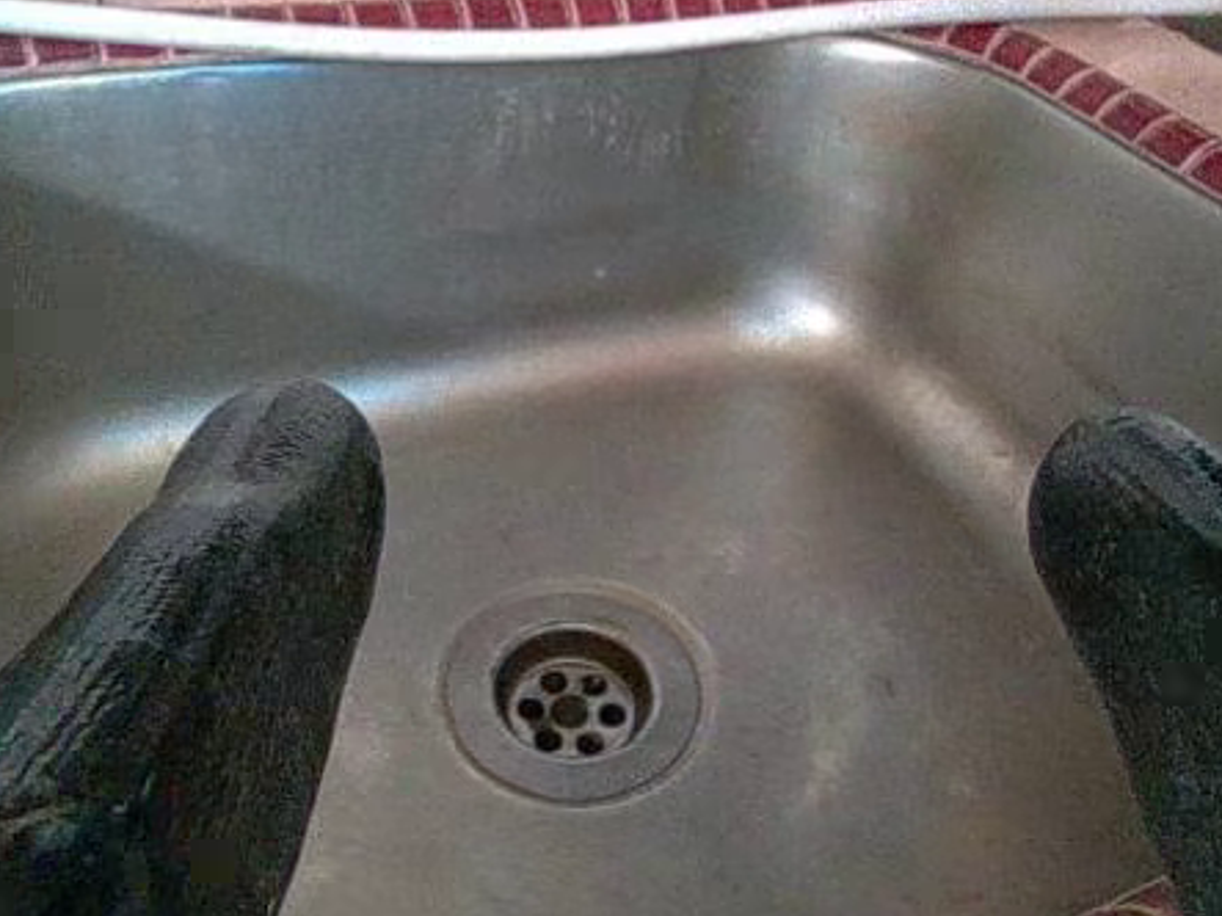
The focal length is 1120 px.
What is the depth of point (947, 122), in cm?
40.6
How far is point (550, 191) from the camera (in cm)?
40.0
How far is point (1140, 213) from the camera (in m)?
0.351
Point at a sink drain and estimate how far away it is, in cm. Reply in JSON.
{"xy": [572, 680], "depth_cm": 35.0}
